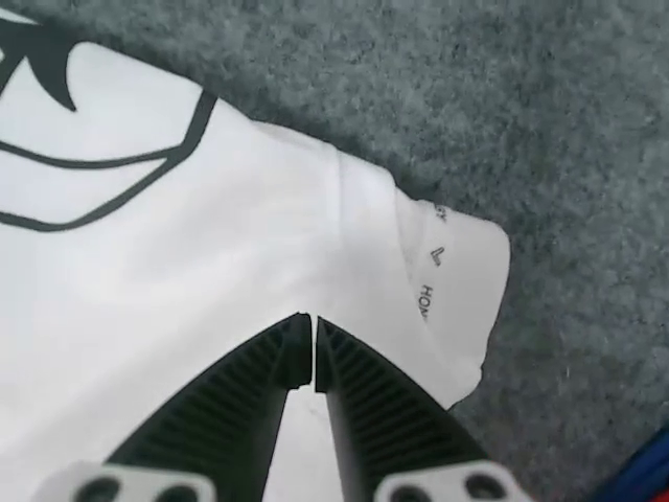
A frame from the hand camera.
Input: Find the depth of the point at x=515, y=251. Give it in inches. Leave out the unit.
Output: 7.2
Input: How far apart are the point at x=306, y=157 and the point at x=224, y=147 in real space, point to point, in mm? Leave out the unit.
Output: 28
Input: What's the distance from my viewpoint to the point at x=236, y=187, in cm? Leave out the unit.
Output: 15.7
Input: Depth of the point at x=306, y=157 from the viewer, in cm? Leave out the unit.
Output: 16.2
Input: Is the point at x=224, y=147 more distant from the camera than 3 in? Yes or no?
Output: yes
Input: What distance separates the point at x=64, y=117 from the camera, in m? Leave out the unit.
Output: 0.148
